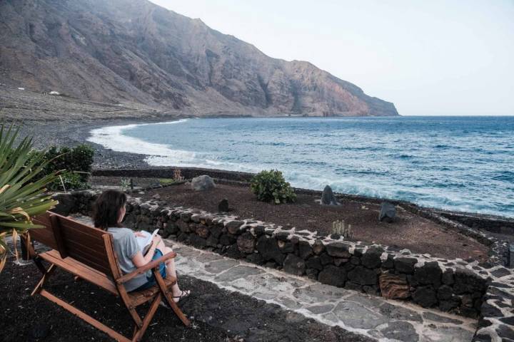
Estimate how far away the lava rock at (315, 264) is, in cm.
551.6
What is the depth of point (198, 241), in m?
6.86
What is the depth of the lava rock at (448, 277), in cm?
461.3
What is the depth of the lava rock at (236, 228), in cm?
630.9
